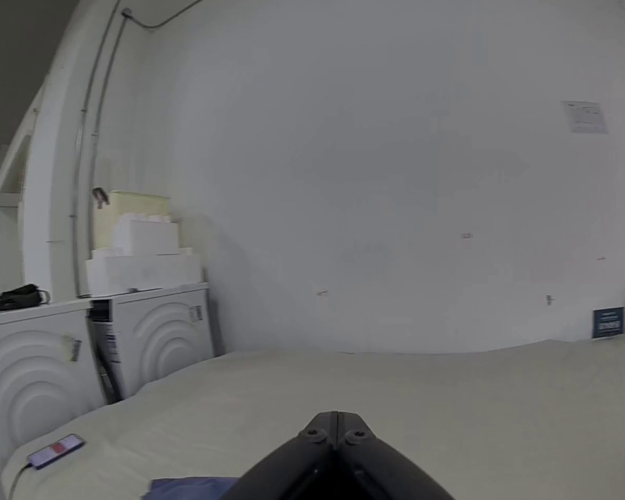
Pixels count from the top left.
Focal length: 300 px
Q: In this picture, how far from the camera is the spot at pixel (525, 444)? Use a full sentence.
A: The spot at pixel (525, 444) is at a depth of 0.38 m.
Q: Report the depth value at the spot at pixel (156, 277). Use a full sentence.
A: The distance between the lens and the spot at pixel (156, 277) is 1.23 m.
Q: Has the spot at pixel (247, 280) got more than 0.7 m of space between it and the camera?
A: Yep.
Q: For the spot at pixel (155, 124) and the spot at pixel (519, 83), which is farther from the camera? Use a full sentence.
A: Between the spot at pixel (155, 124) and the spot at pixel (519, 83), the one lying at greater depth is the spot at pixel (155, 124).
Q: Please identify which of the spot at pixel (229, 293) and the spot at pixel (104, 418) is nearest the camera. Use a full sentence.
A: Between the spot at pixel (229, 293) and the spot at pixel (104, 418), the one closer to the camera is the spot at pixel (104, 418).
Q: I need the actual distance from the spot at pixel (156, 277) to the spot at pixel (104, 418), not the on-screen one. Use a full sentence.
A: The straight-line distance between the spot at pixel (156, 277) and the spot at pixel (104, 418) is 0.69 m.
